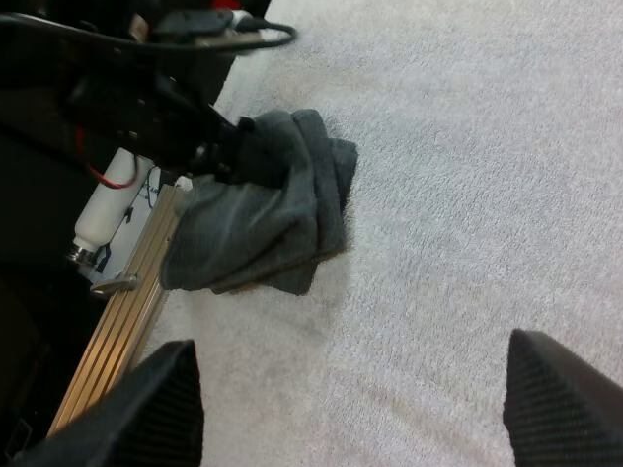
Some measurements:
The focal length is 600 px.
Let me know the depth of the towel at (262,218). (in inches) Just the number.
20.0
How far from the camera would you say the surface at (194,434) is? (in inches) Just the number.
4.2
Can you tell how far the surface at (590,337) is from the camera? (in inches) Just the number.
14.6
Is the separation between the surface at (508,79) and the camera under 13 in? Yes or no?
no
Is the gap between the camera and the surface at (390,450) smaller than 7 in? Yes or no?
no
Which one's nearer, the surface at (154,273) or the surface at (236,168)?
surface at (236,168)
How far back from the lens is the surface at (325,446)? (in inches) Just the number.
18.2
